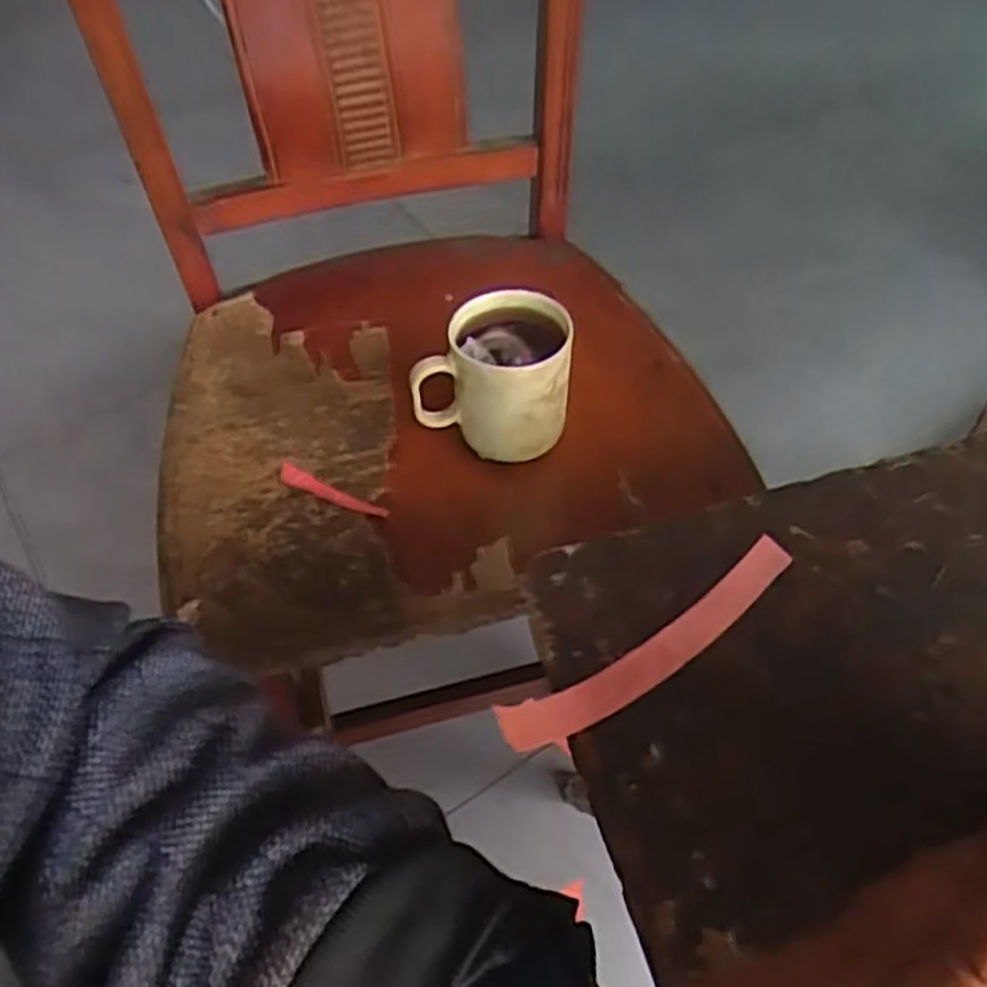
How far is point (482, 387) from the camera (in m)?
0.565
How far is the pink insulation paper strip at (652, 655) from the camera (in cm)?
33.3
